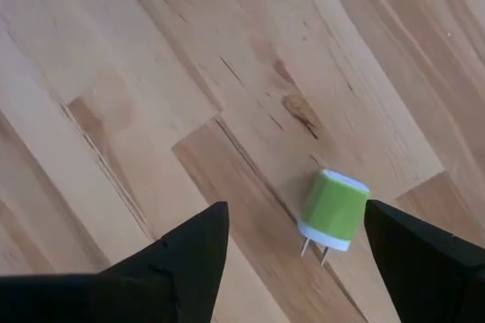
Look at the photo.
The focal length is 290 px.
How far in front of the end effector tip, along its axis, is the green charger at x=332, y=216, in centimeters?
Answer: The gripper's remaining advance to be level with the green charger at x=332, y=216 is 3.3 cm.
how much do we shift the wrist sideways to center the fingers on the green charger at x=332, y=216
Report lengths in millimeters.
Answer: To be in line with the green charger at x=332, y=216, the fingertips should slide 18 mm right.
